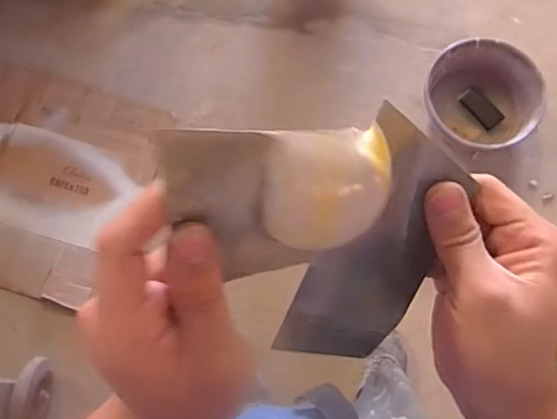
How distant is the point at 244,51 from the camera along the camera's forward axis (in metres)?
1.88

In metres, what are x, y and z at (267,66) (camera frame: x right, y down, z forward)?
(-0.037, -0.482, 1.868)

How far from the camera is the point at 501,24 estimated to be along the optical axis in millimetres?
1933

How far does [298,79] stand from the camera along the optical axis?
6.050 ft

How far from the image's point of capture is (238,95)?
1.81m

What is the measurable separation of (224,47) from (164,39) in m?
0.22

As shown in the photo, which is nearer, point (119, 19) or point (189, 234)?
point (189, 234)

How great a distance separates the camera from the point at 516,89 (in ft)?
5.58

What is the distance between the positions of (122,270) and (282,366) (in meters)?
1.36

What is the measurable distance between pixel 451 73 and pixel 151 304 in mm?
1691

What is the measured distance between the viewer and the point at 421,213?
0.965 feet

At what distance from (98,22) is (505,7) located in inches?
57.10

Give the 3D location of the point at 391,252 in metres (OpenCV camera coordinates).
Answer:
(0.061, 0.023, 0.299)

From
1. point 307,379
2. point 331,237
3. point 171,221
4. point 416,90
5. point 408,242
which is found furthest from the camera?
point 416,90

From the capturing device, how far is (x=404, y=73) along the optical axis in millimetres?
1720

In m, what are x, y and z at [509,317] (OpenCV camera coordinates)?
(0.111, 0.051, 0.265)

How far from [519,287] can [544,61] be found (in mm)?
1949

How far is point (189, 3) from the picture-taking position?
6.399 feet

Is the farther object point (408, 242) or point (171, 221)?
point (408, 242)

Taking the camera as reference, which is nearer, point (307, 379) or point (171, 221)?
point (171, 221)

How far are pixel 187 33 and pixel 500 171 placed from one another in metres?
1.15

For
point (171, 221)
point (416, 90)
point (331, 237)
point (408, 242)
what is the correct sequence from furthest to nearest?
point (416, 90) > point (408, 242) > point (331, 237) > point (171, 221)

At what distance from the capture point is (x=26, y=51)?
196.1 cm
